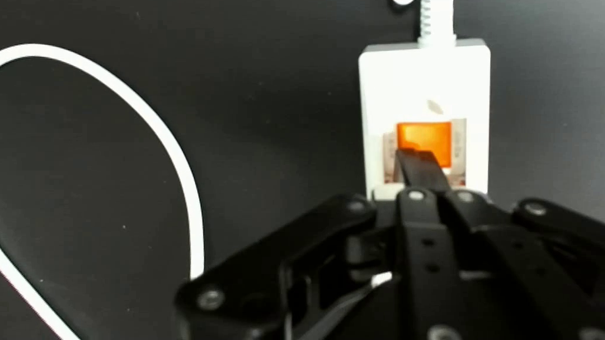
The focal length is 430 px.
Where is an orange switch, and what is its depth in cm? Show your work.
Location: (421, 136)
Edges: (397, 145), (451, 145)
Apparent size = 451 - 397 = 54 px
Real size ≈ 2.2 cm
Depth = focal length · real size / apparent size = 430 · 2.2 / 54 = 17.5 cm
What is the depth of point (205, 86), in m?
0.228
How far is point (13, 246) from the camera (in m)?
0.288
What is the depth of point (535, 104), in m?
0.199
